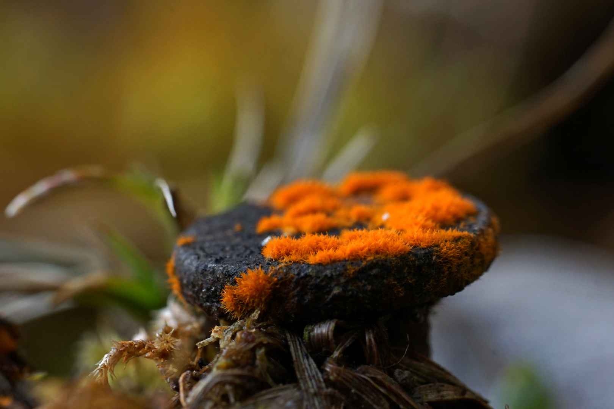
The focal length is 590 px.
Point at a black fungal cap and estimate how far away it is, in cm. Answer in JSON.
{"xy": [325, 280], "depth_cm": 3.9}
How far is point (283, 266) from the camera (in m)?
0.040
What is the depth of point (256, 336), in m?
0.038
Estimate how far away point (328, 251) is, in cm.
4.0
